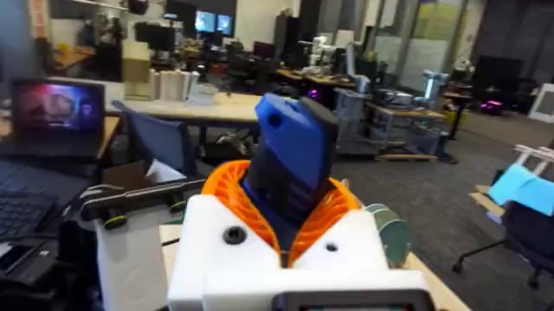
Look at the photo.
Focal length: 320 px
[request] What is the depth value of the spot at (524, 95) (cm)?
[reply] About 644.4 cm.
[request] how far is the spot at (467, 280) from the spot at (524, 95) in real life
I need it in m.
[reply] About 5.960 m.
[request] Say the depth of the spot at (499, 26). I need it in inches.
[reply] About 246.4 in.
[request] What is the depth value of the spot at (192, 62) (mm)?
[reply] About 4912 mm.
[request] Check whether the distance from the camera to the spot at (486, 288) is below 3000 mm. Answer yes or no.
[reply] Yes.
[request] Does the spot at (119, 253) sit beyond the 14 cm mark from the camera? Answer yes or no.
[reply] Yes.
